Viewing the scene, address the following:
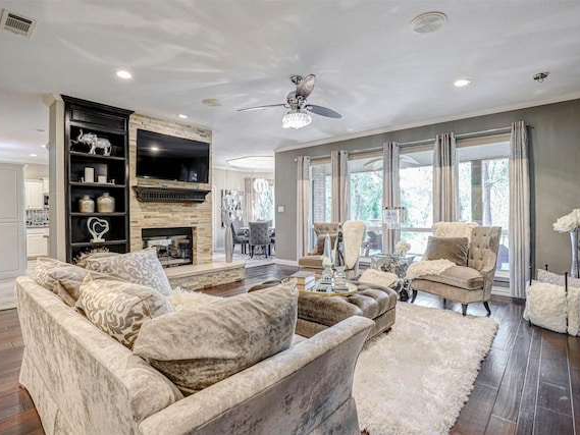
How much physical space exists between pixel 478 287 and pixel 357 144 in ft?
11.5

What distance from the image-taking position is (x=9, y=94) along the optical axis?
3911mm

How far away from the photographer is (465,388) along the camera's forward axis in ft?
6.44

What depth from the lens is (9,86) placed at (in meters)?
3.66

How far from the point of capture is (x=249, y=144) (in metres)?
6.65

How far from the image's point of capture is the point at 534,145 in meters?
4.14

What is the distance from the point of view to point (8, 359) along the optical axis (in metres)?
2.59

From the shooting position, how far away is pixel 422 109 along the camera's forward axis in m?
4.44

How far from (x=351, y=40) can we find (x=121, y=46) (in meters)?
2.03

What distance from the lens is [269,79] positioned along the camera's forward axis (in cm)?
343

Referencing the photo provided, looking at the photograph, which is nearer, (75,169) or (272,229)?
(75,169)

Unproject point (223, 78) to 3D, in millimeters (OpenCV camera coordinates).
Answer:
(-730, -1537, 3451)

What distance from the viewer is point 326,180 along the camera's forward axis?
263 inches

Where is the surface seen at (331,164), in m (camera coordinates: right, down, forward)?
(0.84, -1.06, 6.18)

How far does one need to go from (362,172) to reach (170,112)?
3612 mm

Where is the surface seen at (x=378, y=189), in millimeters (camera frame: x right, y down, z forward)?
(1717, -532, 5926)

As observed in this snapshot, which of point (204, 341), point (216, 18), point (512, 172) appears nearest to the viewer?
point (204, 341)

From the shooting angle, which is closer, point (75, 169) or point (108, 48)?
point (108, 48)

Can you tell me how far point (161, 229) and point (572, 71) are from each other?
575 centimetres

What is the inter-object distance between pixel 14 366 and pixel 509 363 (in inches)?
151

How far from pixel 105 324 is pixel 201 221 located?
453 cm

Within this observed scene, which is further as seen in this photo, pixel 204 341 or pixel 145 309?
pixel 145 309

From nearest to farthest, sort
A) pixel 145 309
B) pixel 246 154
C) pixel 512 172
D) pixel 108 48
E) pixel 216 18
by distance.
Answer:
pixel 145 309 < pixel 216 18 < pixel 108 48 < pixel 512 172 < pixel 246 154
